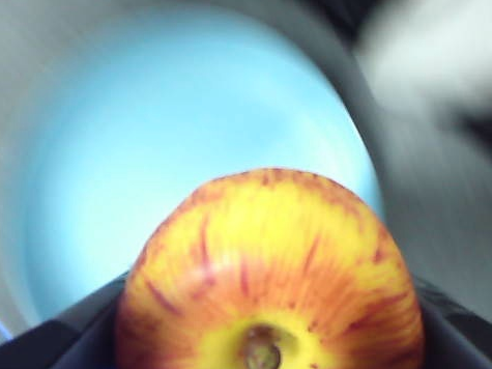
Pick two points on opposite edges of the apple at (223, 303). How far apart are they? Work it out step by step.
Actual span ≈ 6.2 cm
Endpoints: (119, 303), (417, 303)
Span in pixels = 417 − 119 = 298 px
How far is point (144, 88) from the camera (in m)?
0.275
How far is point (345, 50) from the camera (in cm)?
27.3
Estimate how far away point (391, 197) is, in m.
0.259
